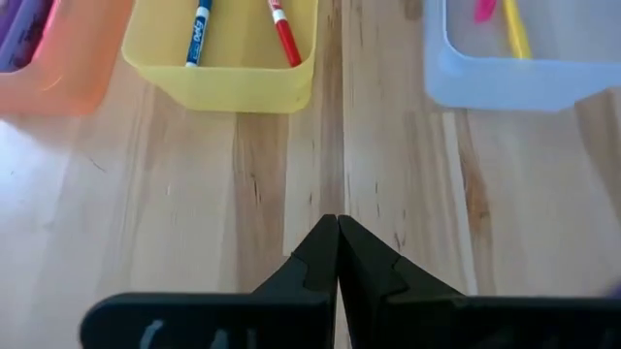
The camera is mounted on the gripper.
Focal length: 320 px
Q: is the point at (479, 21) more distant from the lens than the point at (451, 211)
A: Yep.
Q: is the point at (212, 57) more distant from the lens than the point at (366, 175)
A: Yep.
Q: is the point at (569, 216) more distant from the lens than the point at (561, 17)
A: Nope.
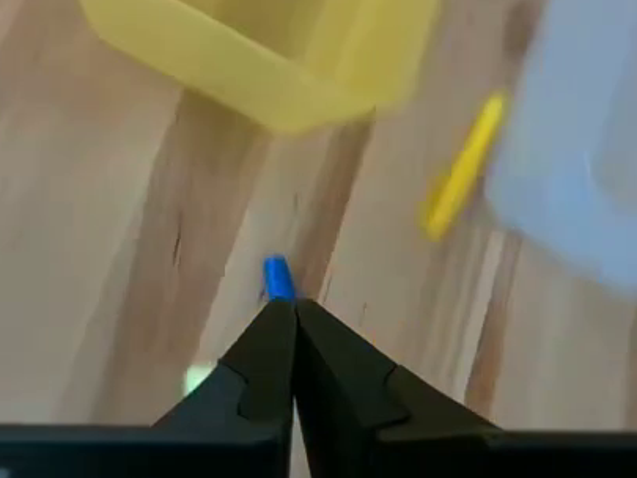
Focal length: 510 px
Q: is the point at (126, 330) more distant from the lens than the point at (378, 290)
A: Nope.
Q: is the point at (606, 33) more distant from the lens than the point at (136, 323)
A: Yep.
